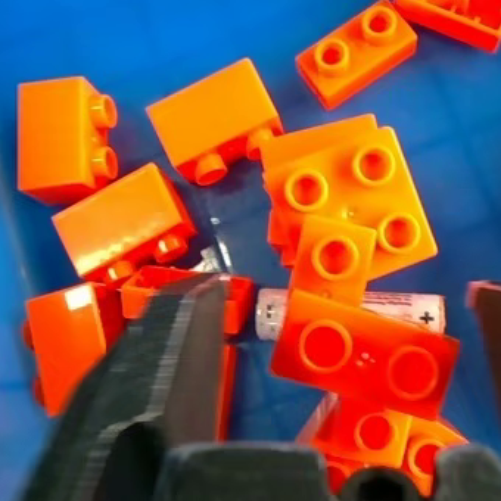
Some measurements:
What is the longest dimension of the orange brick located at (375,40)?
approx. 30 millimeters
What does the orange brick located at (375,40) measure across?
approx. 16 millimeters
